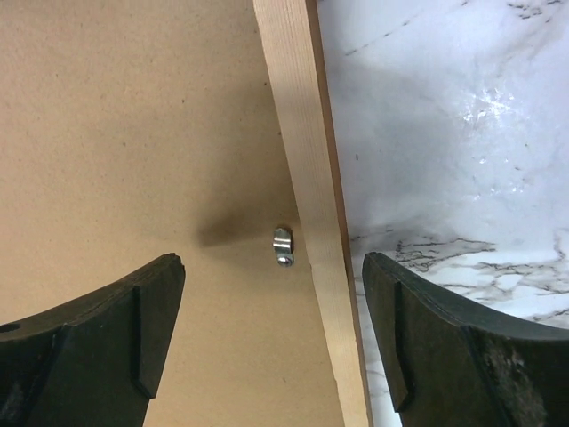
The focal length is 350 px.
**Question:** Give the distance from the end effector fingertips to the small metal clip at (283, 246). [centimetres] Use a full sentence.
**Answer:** The distance separating the small metal clip at (283, 246) from the fingertips is 0.8 cm.

